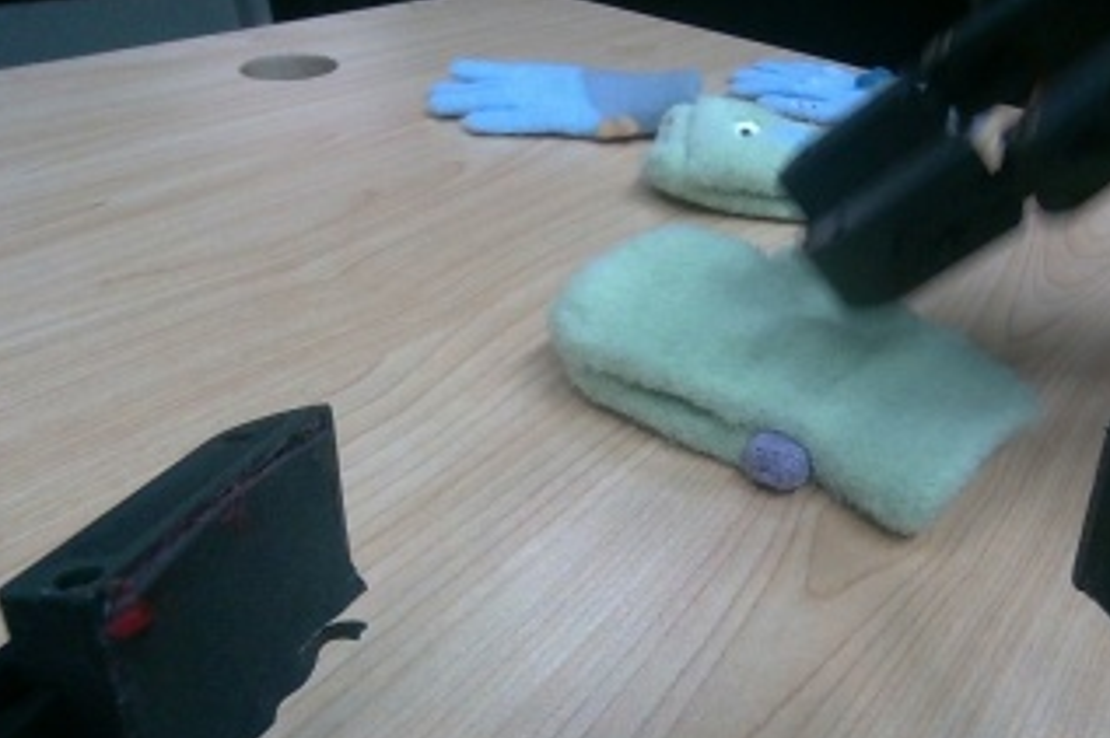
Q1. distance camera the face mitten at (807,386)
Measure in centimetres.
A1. 18.1 centimetres.

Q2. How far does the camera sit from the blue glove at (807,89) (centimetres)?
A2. 39.6 centimetres.

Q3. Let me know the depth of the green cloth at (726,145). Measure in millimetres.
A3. 287 millimetres.

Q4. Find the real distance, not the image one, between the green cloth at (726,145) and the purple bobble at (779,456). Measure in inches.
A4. 6.3 inches.

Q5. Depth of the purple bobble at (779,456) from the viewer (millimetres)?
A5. 172 millimetres.

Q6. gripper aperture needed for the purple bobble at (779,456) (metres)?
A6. 0.015 metres.

